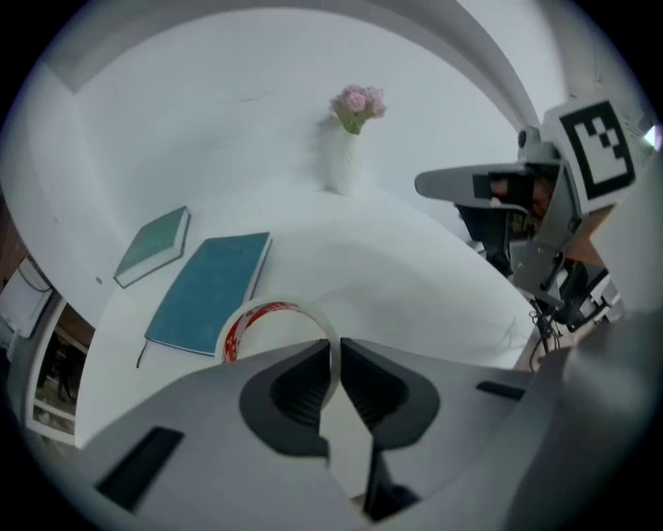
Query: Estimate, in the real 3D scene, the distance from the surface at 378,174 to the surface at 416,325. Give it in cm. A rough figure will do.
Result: 53
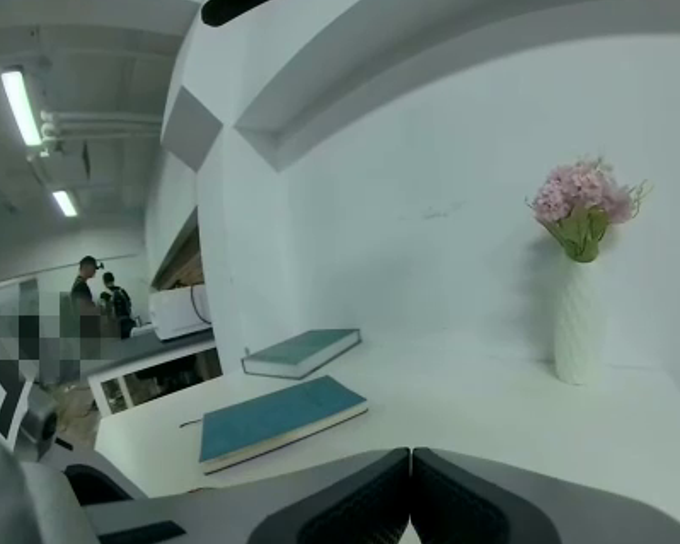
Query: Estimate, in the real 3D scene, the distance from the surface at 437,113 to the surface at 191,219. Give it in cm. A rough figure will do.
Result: 151
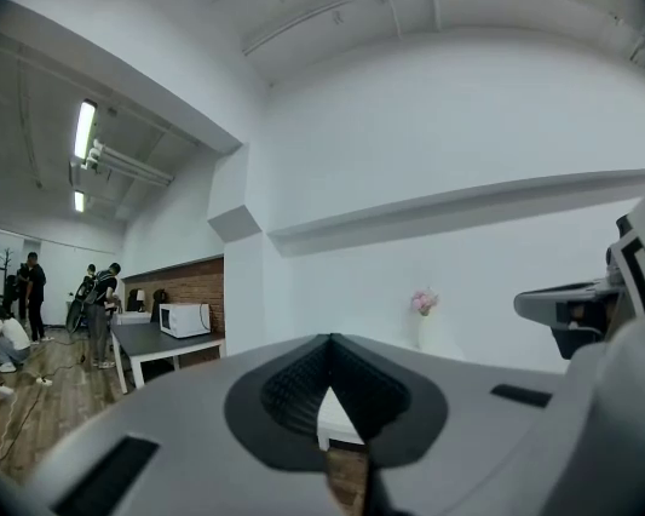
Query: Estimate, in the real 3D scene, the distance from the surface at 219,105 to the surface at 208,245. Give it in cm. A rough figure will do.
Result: 108
